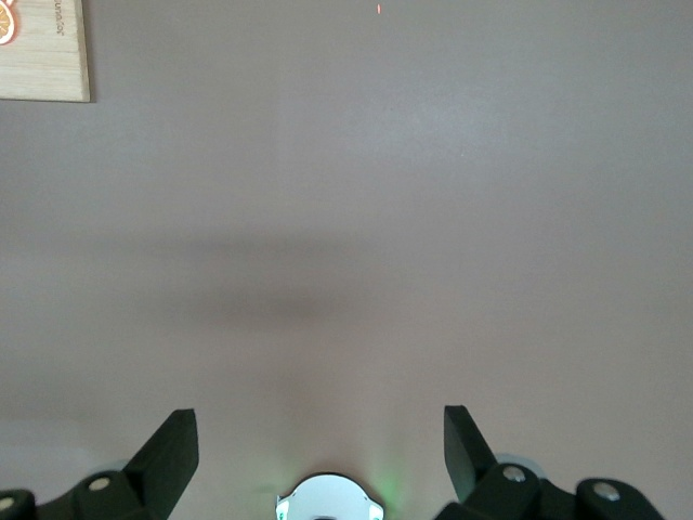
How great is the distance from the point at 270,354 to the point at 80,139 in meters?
0.437

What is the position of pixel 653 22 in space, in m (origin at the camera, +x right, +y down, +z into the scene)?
(0.407, -0.320, 0.557)

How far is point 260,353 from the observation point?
68.3 cm

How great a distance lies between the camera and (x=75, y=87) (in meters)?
0.601

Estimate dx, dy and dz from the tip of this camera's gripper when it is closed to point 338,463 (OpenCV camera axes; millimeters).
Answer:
(-8, 288, 557)

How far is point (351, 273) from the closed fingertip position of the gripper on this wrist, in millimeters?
486

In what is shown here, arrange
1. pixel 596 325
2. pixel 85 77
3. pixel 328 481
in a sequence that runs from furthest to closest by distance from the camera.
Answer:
pixel 328 481, pixel 596 325, pixel 85 77

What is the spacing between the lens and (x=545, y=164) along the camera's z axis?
60.2 cm

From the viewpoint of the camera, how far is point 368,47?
57.9 cm

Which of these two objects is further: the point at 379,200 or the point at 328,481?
the point at 328,481

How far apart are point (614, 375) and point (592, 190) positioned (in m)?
0.301

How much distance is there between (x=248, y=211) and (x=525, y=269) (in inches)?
16.91

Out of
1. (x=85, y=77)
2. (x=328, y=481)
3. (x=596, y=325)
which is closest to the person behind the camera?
(x=85, y=77)

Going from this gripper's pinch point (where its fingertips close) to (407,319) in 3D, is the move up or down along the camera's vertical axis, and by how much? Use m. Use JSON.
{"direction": "down", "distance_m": 0.030}

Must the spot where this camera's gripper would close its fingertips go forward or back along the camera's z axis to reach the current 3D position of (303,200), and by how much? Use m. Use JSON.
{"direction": "forward", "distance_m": 0.464}

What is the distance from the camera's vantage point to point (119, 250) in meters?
0.656

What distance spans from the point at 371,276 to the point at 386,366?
152 mm

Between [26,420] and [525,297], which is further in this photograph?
[26,420]

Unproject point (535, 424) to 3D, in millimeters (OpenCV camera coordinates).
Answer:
(309, 269, 689)

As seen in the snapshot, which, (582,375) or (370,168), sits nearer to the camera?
(370,168)

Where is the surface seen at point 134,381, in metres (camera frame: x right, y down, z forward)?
(-0.363, 0.203, 0.703)

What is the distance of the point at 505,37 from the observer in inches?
22.39

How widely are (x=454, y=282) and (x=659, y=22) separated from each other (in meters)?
0.443

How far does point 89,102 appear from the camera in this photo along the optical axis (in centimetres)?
61.0

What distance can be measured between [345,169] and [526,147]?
262mm

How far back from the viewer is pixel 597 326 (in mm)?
650

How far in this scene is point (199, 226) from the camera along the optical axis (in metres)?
0.642
